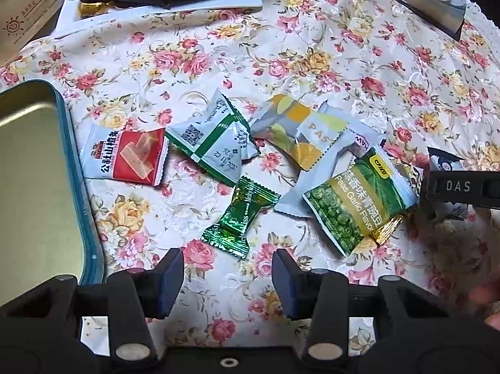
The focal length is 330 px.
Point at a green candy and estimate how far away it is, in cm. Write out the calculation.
Location: (240, 216)
Opposite edges: (221, 249), (259, 183)
Size in the image = sqrt((259 - 221)**2 + (249 - 183)**2) = 76 px
True size ~ 5.4 cm
Distance = focal length * true size / size in the image = 330 * 5.4 / 76 = 23.4 cm
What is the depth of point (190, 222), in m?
0.227
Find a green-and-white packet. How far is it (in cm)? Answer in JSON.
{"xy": [214, 139], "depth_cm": 22.1}
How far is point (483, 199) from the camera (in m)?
0.133
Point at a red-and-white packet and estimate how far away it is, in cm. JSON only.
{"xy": [126, 157], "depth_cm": 23.3}
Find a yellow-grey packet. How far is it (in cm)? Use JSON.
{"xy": [297, 133], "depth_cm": 22.5}
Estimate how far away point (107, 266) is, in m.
0.212
